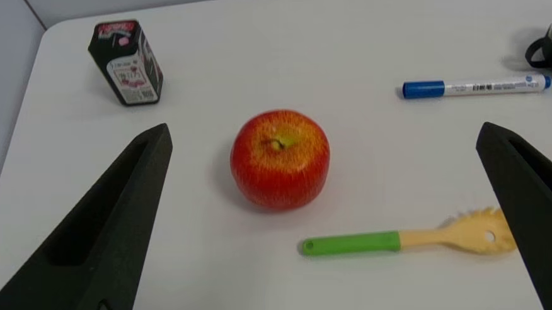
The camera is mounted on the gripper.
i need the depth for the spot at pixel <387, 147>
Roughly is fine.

38 cm

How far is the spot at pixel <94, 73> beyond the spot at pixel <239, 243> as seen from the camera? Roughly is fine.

13 cm

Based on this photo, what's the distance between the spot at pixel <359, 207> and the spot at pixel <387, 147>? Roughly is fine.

7 cm

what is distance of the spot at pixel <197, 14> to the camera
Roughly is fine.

51 cm

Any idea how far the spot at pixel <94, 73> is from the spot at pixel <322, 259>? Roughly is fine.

33 cm

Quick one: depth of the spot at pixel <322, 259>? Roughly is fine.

32 cm

